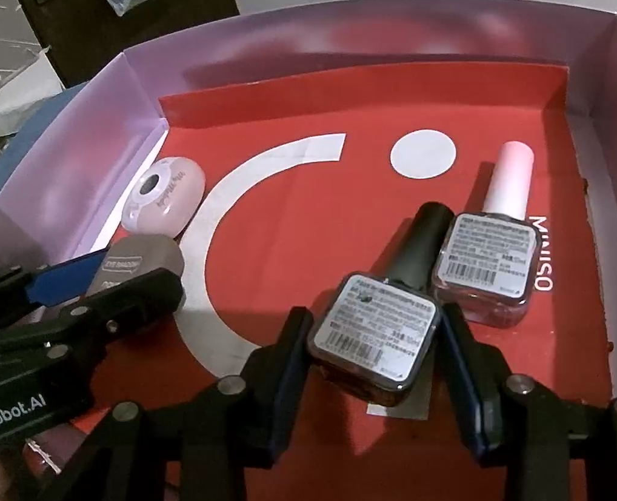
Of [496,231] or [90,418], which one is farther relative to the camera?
[90,418]

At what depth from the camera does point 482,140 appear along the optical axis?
16.2 centimetres

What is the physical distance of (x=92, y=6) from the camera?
696 mm

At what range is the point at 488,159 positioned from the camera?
15.6cm

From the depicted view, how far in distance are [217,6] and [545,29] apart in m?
1.383

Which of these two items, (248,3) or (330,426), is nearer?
(330,426)

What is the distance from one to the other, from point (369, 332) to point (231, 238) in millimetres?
99

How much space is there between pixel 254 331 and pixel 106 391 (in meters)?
0.084

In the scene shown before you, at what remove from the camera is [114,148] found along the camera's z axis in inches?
9.54

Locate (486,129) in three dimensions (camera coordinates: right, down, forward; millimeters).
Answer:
(88, -61, 164)

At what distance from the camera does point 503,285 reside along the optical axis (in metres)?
0.105

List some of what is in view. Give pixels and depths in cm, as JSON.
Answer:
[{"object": "black-capped nail polish bottle", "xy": [378, 321], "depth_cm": 10.4}, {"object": "pink-capped bottle", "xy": [486, 267], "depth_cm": 11.0}]

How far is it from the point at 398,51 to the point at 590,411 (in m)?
0.178

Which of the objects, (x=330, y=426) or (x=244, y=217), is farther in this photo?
(x=244, y=217)

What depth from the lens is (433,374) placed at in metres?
0.117

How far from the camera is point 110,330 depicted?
0.393ft

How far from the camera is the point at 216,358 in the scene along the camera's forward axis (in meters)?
0.146

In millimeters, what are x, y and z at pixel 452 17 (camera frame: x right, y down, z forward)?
(65, -111, 142)
